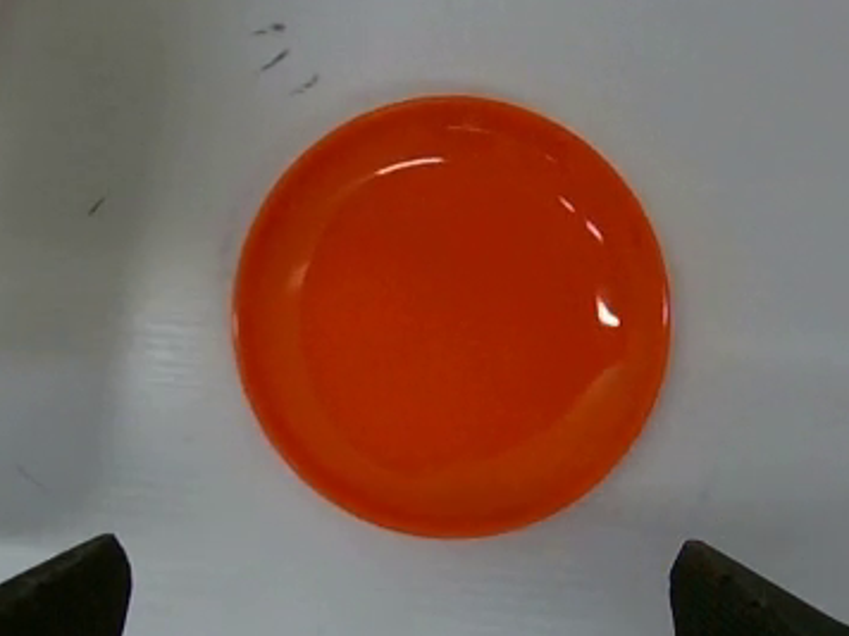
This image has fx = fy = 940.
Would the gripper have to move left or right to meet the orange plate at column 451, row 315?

right

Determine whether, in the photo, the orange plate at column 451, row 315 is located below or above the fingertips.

above

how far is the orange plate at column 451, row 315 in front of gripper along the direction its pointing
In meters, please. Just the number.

0.168

